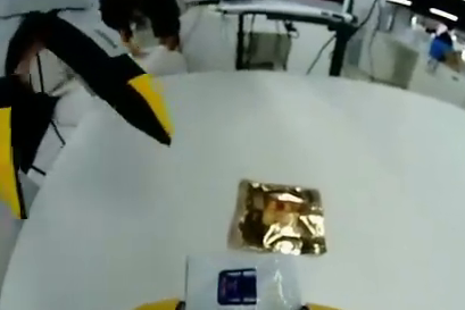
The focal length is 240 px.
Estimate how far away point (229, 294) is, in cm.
12.7
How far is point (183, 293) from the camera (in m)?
0.128
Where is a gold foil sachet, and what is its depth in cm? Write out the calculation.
Position in the image: (279, 217)
Edge pixels: (235, 213), (322, 223)
Size in pixels = √((322 − 235)² + (223 − 213)²) = 88 px
Real size ≈ 6.4 cm
Distance = focal length × real size / size in pixels = 240 × 6.4 / 88 = 17.5 cm
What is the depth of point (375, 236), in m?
0.161
